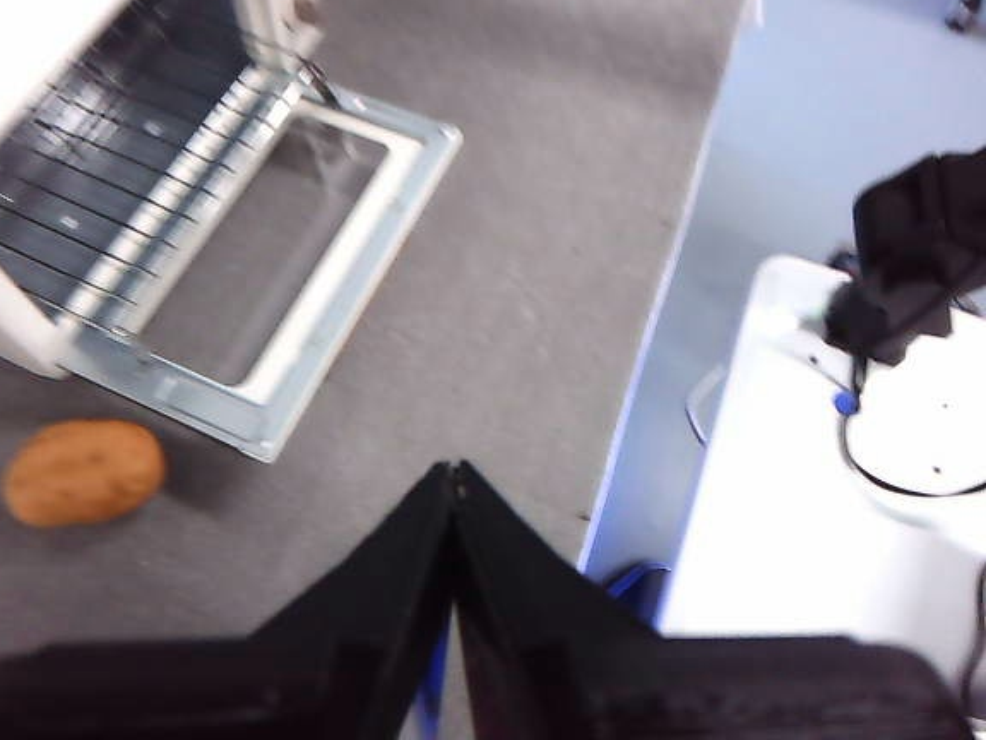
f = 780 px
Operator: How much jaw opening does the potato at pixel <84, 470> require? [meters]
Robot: Looks like 0.066 m.
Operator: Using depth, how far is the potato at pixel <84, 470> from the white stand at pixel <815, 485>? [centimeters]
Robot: Somewhere around 47.1 cm.
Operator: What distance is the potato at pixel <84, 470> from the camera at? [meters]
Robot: I'd say 0.475 m.
